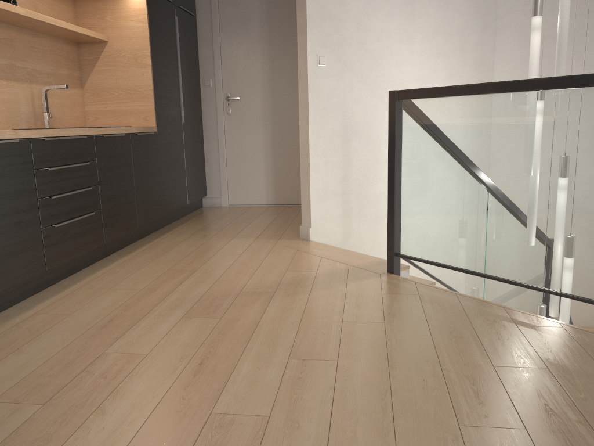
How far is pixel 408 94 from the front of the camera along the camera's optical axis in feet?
8.65

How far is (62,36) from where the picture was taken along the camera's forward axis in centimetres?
376

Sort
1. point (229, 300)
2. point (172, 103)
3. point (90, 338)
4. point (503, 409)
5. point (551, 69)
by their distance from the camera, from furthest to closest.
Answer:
point (551, 69) > point (172, 103) > point (229, 300) > point (90, 338) > point (503, 409)

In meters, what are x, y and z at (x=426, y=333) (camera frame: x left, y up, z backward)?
(-0.52, -0.44, -2.08)

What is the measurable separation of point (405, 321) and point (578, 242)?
0.76m

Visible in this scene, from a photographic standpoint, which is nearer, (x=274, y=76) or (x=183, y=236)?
(x=183, y=236)

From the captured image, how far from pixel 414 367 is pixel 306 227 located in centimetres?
207

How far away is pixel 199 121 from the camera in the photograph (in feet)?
17.1

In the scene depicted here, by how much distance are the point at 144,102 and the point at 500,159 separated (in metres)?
2.87

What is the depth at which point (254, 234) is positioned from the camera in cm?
401

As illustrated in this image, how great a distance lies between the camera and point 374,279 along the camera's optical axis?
280cm

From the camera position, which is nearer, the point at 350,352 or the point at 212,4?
the point at 350,352

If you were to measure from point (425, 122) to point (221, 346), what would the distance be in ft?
4.89

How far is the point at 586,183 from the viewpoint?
6.65ft

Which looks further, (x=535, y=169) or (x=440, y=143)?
(x=440, y=143)

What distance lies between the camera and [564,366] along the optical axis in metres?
1.77

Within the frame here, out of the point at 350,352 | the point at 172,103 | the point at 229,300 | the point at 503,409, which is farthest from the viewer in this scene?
the point at 172,103

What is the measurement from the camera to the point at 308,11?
11.4 feet

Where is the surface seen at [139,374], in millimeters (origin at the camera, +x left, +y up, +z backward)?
(549, -528, -1792)

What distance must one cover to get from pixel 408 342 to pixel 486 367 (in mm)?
316

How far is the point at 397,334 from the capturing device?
81.5 inches

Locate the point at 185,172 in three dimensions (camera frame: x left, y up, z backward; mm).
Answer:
(1043, 469, -4804)

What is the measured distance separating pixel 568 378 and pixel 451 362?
0.37 metres
